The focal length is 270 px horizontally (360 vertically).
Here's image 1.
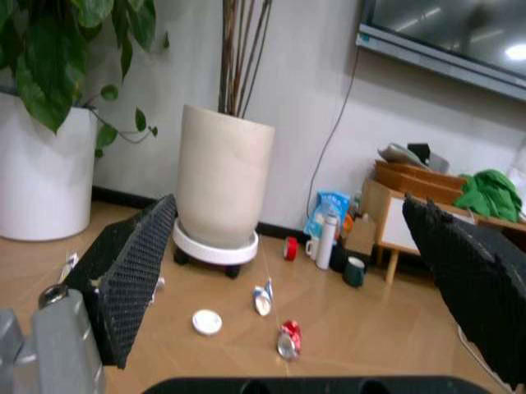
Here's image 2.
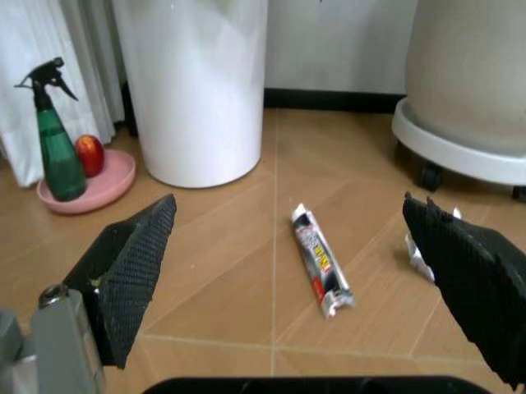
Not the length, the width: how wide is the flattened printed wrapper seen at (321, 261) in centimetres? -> 5.5 centimeters
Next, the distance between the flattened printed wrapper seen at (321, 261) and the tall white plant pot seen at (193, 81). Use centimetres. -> 37.9 centimeters
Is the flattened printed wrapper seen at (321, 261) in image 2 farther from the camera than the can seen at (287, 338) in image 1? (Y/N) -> N
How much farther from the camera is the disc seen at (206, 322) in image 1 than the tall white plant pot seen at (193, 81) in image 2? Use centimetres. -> 28.5 centimeters
